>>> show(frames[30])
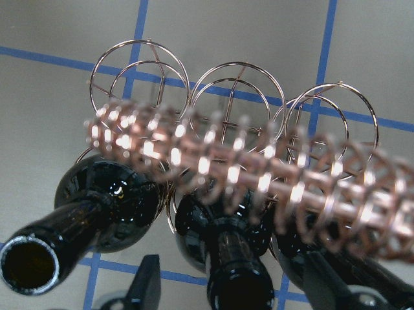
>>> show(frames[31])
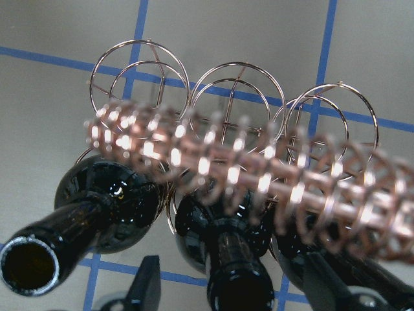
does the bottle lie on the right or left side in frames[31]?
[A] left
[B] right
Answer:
A
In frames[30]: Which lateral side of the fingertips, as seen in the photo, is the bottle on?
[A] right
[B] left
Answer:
B
